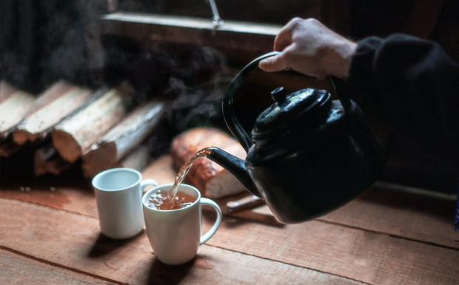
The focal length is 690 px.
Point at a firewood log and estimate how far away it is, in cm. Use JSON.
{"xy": [121, 139], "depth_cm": 134.9}
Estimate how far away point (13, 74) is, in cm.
154.7
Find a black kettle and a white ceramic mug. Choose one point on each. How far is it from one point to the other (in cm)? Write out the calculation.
Black kettle: at (303, 151), depth ≈ 87.6 cm
White ceramic mug: at (178, 226), depth ≈ 106.6 cm
Offset in the image plane ≈ 21.1 cm
Depth offset = 106.6 - 87.6 = 19.0 cm
Total distance = √(offset in the image plane² + depth offset²) = √(21.1² + 19.0²) = 28.4 cm
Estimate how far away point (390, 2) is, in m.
1.25
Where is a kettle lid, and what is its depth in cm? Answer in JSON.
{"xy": [289, 109], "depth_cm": 88.9}
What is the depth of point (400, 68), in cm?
89.5
